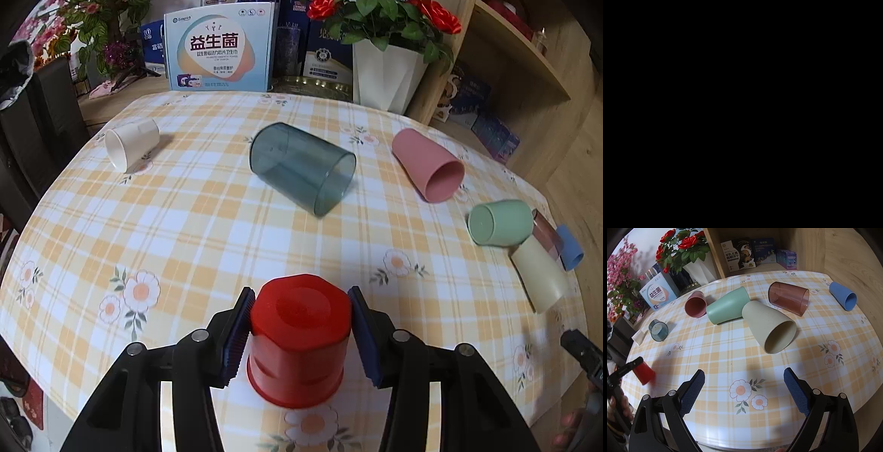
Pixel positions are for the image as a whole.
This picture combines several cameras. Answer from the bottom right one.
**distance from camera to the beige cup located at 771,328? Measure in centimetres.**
14.7

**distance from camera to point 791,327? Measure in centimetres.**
17.9

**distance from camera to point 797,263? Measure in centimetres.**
41.6

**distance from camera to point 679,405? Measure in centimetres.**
6.1

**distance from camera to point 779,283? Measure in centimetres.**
22.7

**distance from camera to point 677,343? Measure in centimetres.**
27.3

